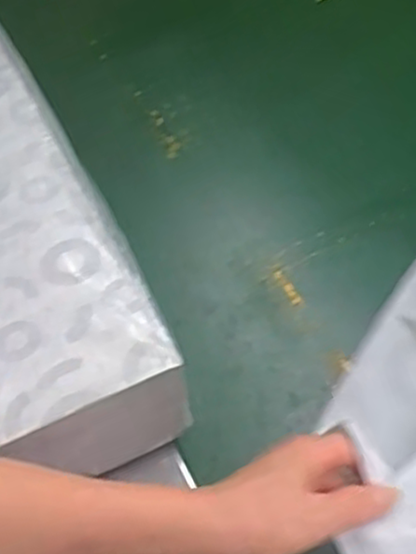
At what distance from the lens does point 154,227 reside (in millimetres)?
794

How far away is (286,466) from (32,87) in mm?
498

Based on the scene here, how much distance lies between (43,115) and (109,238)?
0.188 metres

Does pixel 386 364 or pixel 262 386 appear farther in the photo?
pixel 262 386

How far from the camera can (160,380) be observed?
0.529 metres

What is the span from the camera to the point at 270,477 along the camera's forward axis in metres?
0.409

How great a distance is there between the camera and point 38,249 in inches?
24.01

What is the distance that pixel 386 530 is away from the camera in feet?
1.420

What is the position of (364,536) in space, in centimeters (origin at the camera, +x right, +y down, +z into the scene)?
(8.9, 14.8, 43.1)

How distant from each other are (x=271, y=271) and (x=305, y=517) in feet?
1.120

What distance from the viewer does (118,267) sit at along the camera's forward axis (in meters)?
0.592

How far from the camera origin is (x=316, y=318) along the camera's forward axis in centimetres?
68.0

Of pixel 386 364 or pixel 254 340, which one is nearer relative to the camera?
pixel 386 364

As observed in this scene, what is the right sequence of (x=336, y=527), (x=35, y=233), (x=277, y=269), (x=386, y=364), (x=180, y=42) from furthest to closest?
(x=180, y=42), (x=277, y=269), (x=35, y=233), (x=386, y=364), (x=336, y=527)

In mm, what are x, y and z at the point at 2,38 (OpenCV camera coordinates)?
(-236, -273, 832)

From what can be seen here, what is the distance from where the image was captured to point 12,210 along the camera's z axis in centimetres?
64.5

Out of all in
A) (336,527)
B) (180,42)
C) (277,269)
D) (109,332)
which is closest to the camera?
(336,527)

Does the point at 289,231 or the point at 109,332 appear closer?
the point at 109,332

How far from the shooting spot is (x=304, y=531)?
406mm

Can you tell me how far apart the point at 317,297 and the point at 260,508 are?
321 mm

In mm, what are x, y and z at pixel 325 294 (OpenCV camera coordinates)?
(109, 16, 694)

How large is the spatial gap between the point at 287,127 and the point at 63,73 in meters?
0.307

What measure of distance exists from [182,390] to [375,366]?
0.142m
